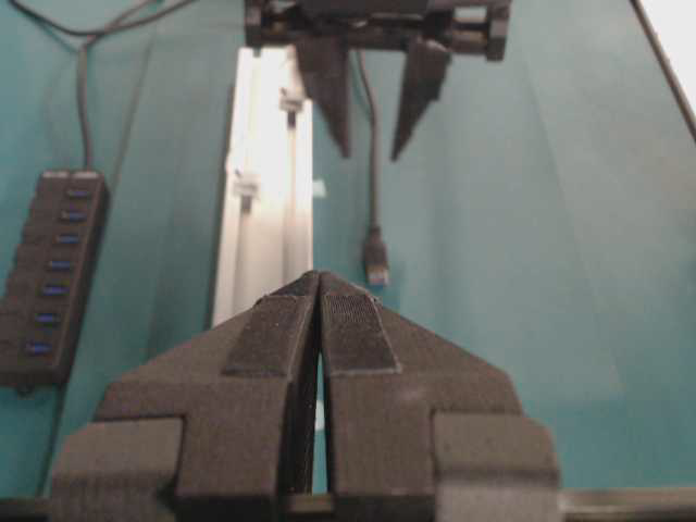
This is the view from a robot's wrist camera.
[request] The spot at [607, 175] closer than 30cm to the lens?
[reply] no
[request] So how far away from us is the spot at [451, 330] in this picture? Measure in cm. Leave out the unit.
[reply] 44.4
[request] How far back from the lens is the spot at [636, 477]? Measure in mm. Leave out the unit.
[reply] 388
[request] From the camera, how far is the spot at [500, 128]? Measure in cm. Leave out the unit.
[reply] 56.9
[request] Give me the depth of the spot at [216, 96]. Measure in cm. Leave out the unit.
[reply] 58.0
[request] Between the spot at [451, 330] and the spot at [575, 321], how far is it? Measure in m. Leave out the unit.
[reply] 0.083
